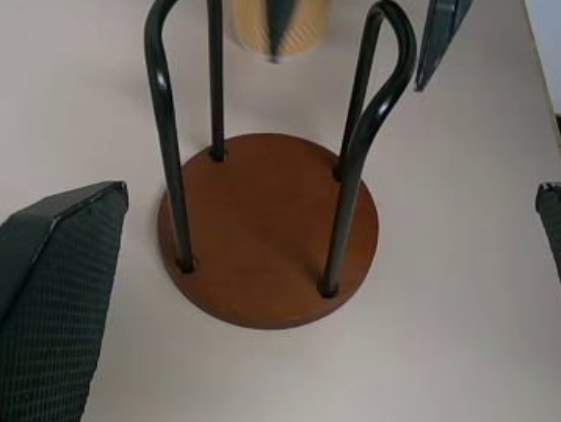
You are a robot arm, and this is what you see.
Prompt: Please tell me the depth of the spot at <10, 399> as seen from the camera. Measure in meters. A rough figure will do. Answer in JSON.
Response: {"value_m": 0.06}

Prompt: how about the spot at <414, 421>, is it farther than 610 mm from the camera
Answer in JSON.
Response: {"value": false}

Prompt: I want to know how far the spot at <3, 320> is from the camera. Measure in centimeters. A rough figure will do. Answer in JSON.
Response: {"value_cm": 6}

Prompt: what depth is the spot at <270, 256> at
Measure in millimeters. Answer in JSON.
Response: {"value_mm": 291}

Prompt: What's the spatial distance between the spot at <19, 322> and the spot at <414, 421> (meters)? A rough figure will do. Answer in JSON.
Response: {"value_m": 0.23}

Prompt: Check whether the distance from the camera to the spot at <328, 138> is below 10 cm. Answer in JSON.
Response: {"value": false}

